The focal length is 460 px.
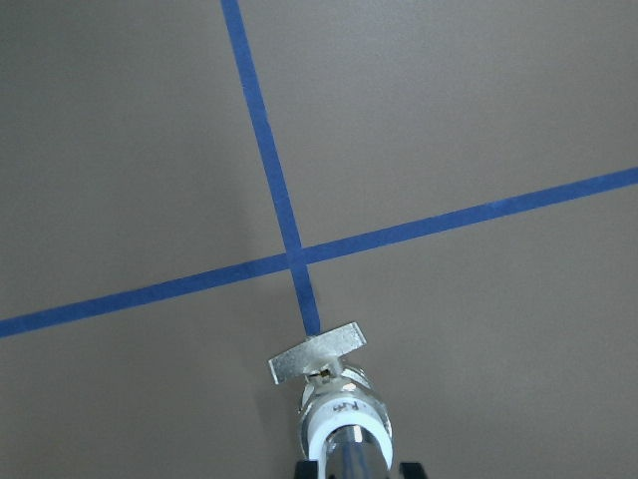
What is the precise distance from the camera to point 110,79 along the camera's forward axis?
0.27 meters

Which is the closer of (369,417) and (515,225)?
(369,417)

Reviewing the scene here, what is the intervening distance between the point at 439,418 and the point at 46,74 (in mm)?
313

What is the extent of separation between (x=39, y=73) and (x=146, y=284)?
141 mm

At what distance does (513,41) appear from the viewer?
0.28 meters

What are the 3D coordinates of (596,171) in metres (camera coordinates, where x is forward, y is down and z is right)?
(0.282, -0.041, 0.171)

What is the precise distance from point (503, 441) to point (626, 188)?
0.567 ft

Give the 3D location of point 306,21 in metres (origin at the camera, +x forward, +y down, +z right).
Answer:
(0.277, -0.130, -0.008)

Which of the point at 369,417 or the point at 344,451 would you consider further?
the point at 369,417

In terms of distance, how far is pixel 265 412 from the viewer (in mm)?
275

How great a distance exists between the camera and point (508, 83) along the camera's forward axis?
0.28 m

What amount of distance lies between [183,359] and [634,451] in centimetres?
28.2

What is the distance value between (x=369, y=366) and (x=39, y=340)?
7.74 inches

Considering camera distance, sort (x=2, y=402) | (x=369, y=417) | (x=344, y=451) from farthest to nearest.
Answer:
(x=2, y=402), (x=369, y=417), (x=344, y=451)

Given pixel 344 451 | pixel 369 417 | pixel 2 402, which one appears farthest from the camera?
pixel 2 402

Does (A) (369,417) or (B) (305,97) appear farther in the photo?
(B) (305,97)

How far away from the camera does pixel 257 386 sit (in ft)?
0.90

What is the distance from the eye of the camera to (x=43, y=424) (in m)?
0.27

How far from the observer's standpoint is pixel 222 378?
0.27 meters

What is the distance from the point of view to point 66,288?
27.2cm

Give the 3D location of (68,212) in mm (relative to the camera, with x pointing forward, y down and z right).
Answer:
(272, -15, -149)

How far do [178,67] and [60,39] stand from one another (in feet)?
0.24

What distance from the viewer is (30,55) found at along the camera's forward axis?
27.2 centimetres
